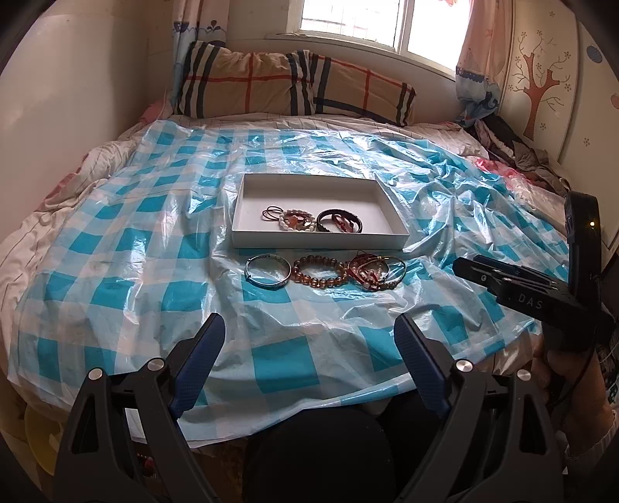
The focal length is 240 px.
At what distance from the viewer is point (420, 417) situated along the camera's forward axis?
0.167m

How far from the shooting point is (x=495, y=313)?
0.283m

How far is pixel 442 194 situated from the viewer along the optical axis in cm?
54.4

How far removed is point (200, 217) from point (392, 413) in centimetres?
40.9

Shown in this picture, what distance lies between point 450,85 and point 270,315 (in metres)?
1.682

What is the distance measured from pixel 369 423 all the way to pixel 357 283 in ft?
0.640

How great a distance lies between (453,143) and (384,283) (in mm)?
1075

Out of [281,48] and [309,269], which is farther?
[281,48]

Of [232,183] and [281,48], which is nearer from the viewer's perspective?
[232,183]

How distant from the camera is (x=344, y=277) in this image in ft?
1.088

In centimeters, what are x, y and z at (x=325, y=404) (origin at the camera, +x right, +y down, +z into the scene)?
(1.6, 13.6, 18.0)

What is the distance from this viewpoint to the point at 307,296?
0.959ft

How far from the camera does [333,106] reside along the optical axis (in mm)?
986

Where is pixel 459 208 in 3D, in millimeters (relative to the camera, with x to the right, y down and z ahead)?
(384, -109, 510)

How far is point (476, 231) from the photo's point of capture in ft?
1.475

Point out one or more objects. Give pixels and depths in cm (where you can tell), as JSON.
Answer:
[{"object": "silver bangle", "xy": [268, 271]}, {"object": "dark bangle", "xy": [339, 221]}, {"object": "shallow white box", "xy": [317, 241], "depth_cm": 36.6}, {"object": "crinkled blue-and-white checked plastic sheet", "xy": [128, 247], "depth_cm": 29.9}, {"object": "amber bead bracelet", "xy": [318, 272]}, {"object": "pearl bracelet", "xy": [295, 221]}]

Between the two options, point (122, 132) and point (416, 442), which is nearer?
point (416, 442)

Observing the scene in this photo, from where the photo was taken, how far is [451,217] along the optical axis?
1.452 feet
